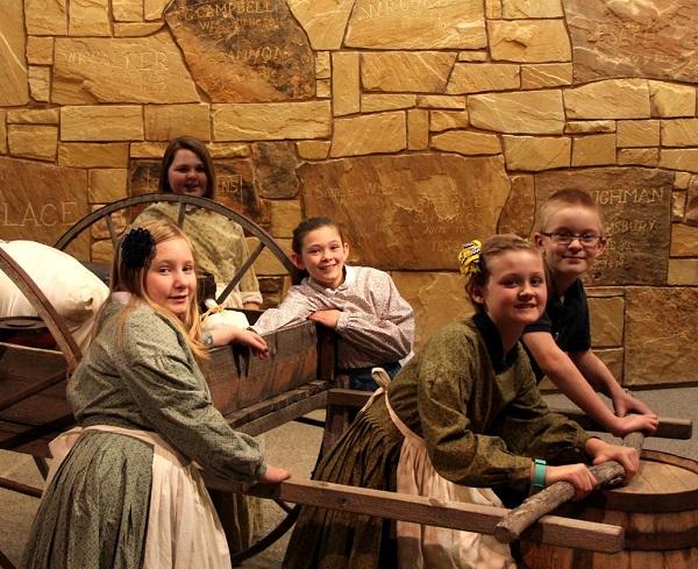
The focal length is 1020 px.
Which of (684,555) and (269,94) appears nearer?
(684,555)

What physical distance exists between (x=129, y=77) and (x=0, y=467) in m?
1.77

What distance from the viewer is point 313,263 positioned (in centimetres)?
272

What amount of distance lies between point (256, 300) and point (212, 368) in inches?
44.6

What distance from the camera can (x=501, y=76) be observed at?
14.3 feet

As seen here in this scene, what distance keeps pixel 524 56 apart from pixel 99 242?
202 cm

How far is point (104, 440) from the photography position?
1871 millimetres

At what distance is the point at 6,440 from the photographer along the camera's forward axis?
2199 millimetres

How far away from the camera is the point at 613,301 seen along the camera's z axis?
4461 mm

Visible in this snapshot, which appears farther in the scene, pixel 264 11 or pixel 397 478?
pixel 264 11

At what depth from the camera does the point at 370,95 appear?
438 centimetres

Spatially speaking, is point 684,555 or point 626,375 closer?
point 684,555

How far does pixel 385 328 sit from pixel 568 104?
2125 millimetres

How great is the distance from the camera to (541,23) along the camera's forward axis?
4.32 m

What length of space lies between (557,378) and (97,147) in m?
2.88

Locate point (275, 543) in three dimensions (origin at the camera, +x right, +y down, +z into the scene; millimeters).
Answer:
(-216, 759, 2973)

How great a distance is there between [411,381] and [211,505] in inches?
18.1

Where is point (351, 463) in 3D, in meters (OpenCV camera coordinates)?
(0.01, 0.37, 2.08)

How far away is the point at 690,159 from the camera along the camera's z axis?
4430 millimetres

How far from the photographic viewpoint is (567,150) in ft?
14.4

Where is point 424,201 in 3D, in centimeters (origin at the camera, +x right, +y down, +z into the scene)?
(33, -36, 442)
